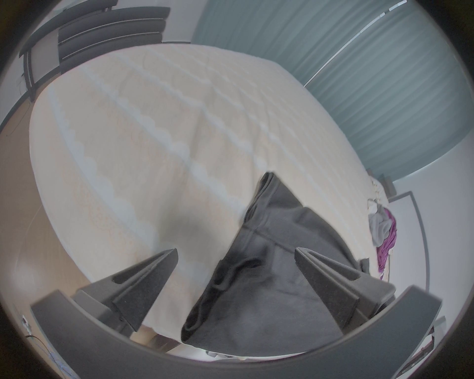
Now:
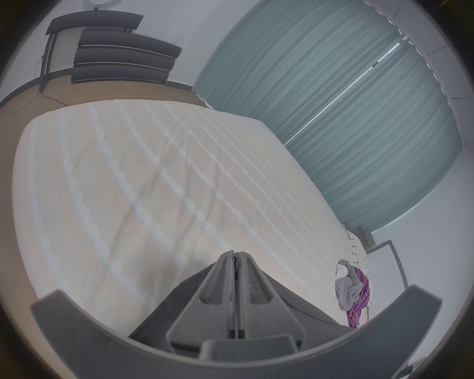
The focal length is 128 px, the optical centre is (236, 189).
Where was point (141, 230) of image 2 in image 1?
[217, 132]
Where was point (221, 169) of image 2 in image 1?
[263, 94]
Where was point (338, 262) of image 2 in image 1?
[368, 199]
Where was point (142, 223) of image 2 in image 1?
[215, 126]
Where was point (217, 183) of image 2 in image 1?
[265, 104]
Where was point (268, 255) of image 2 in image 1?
[320, 171]
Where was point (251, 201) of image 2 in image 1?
[296, 124]
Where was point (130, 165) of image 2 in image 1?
[183, 83]
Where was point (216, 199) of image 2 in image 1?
[270, 116]
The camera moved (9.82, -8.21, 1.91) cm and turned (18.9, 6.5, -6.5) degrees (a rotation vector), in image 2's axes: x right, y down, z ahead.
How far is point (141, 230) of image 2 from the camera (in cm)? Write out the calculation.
Same point in image 1: (217, 132)
Lens distortion: too large to triangulate
Depth ≈ 15.4 cm
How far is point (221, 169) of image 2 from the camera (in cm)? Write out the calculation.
Same point in image 1: (263, 94)
Lens distortion: too large to triangulate
Depth ≈ 34.7 cm
